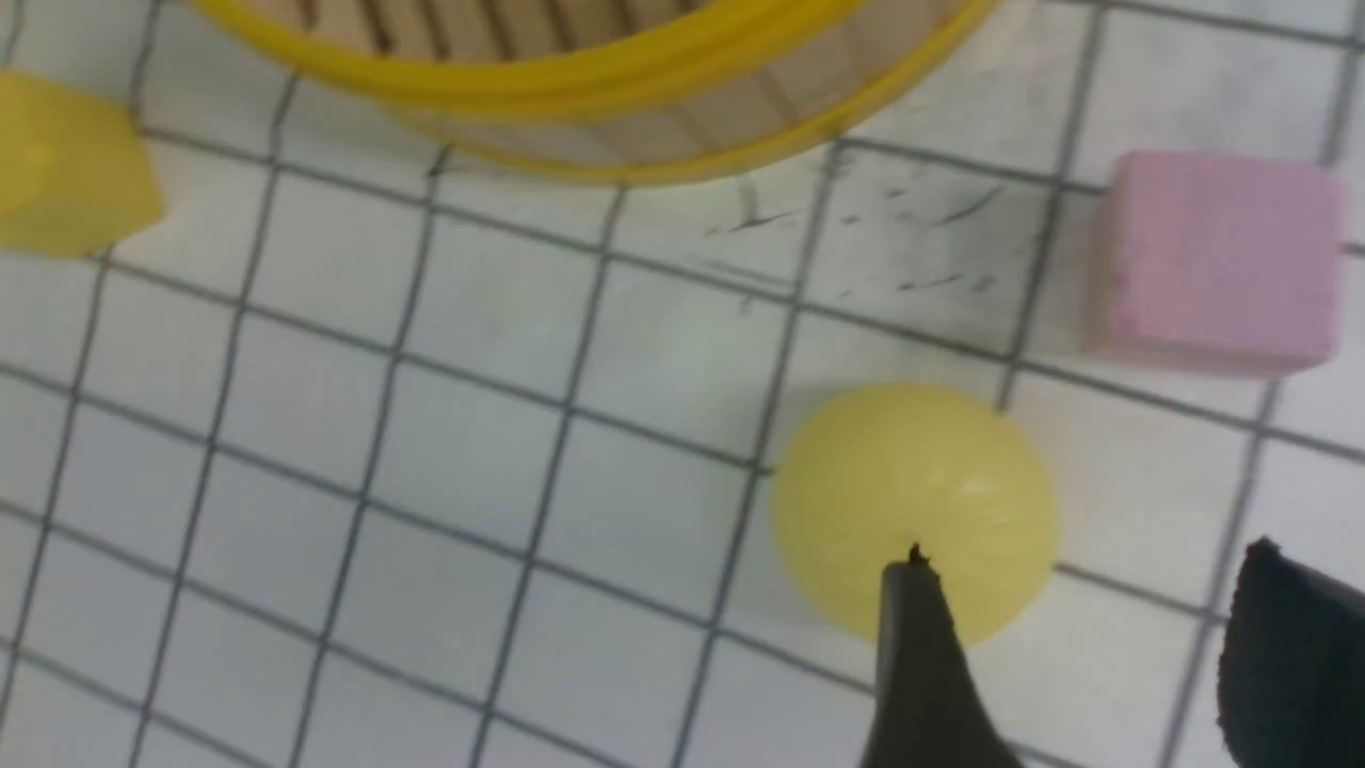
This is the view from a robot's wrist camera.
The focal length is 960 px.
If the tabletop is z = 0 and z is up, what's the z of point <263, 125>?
~0.0 cm
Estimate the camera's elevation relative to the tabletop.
~21.9 cm
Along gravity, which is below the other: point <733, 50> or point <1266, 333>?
point <1266, 333>
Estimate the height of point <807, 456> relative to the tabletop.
~2.7 cm
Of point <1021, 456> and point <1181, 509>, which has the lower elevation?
point <1181, 509>
